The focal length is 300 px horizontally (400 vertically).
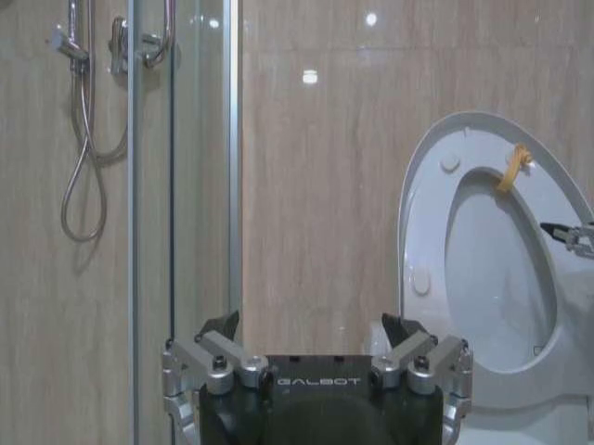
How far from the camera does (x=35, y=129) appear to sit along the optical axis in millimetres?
993

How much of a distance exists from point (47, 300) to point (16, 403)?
0.26 meters

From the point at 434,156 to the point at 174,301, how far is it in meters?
0.57

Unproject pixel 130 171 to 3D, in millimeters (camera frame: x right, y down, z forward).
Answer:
(-254, -60, 454)

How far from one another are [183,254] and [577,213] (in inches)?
30.47

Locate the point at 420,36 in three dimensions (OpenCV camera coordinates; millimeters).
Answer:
(368, -424, 902)

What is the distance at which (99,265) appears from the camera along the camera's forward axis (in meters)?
0.96

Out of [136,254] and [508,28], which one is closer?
[136,254]

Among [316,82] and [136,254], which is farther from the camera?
[316,82]

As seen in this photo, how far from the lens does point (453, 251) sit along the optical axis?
60.8 centimetres

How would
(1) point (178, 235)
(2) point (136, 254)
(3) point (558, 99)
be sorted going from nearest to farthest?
(2) point (136, 254) → (1) point (178, 235) → (3) point (558, 99)

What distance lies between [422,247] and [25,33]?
1327 mm

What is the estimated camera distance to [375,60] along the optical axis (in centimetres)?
91.2

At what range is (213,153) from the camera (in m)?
0.80

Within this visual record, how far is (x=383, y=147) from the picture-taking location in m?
0.90

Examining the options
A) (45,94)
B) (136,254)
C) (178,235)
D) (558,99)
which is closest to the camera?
(136,254)

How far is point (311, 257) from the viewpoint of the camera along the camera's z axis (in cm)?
90.7

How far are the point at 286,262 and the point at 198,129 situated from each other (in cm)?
38.9

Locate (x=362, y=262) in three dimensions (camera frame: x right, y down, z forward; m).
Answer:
(0.188, 0.085, 0.891)

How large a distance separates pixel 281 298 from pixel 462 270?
496 millimetres

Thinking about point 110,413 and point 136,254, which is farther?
point 110,413

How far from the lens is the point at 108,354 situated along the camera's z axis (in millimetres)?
948

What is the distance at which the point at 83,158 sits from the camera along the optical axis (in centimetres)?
95.8
